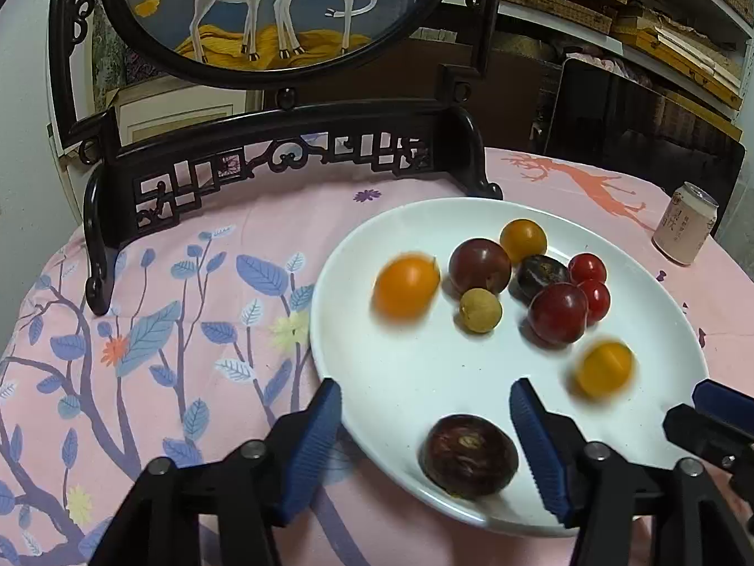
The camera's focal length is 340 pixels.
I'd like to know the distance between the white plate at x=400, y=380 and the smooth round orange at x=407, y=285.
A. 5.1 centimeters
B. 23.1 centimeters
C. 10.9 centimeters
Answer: A
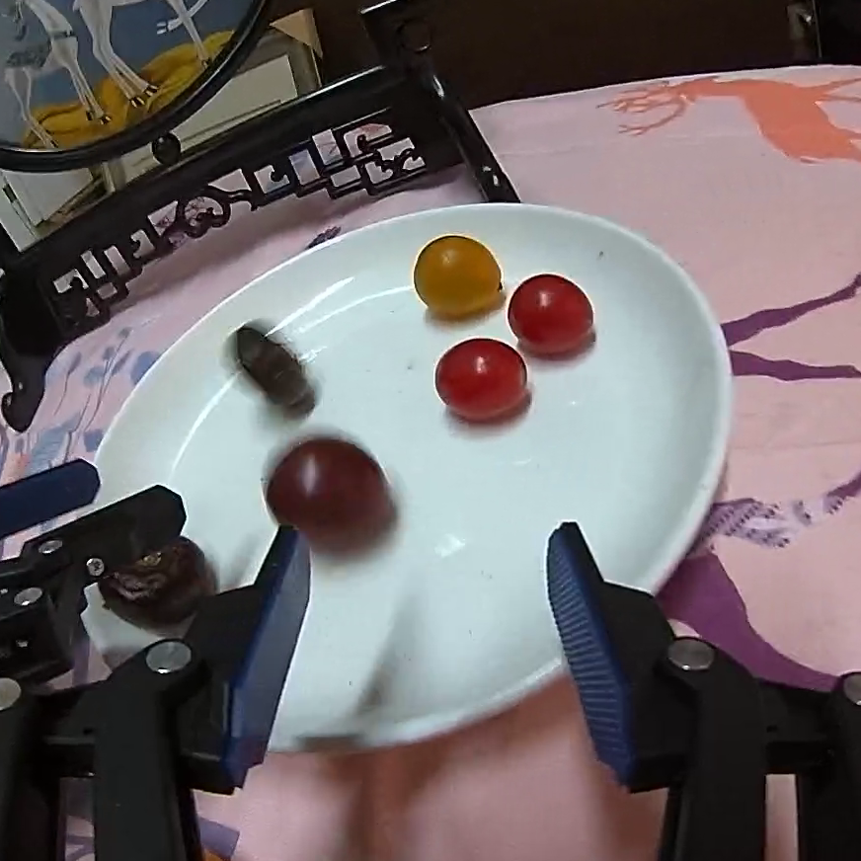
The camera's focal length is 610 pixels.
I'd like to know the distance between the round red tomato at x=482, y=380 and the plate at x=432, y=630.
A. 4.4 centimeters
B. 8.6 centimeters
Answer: B
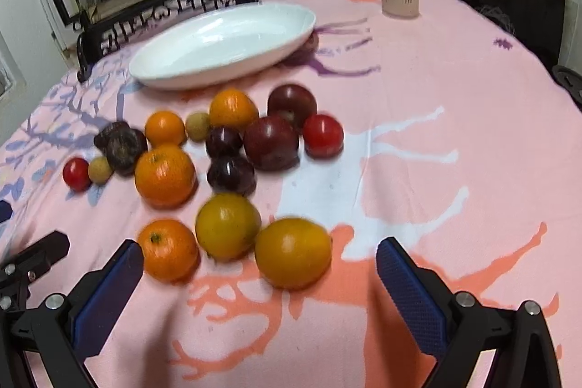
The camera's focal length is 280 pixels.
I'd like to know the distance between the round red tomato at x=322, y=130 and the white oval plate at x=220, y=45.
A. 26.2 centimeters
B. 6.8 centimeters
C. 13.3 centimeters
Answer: A
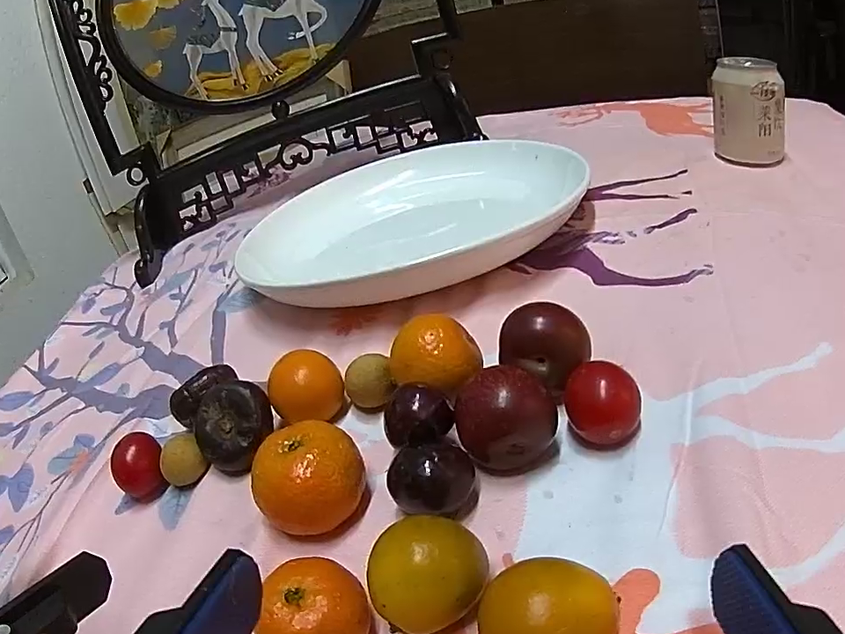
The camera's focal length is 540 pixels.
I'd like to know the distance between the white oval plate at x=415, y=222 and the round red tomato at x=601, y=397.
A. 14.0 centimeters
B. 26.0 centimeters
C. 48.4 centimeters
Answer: B
